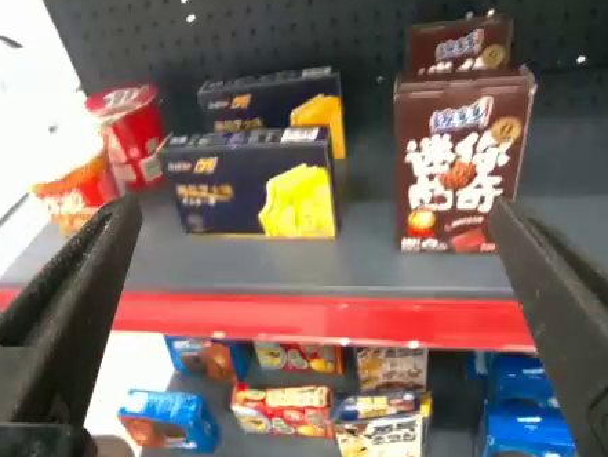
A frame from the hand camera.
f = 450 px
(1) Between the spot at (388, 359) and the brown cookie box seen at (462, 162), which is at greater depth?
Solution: spot at (388, 359)
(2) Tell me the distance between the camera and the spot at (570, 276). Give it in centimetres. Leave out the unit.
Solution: 9.3
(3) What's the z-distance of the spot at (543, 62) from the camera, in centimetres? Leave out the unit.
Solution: 53.4
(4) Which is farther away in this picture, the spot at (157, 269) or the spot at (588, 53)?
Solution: spot at (588, 53)
